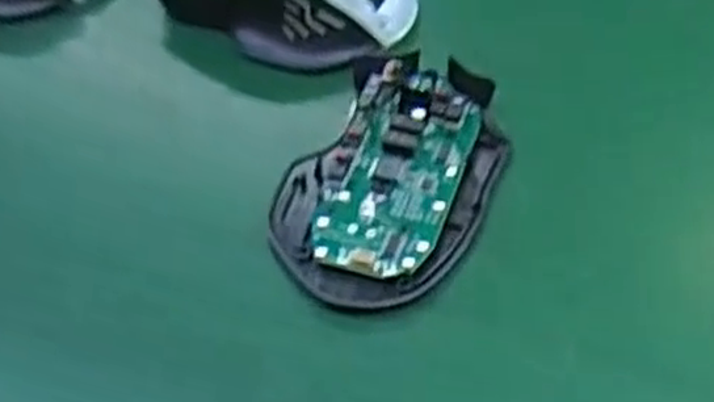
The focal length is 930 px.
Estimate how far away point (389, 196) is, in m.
0.336
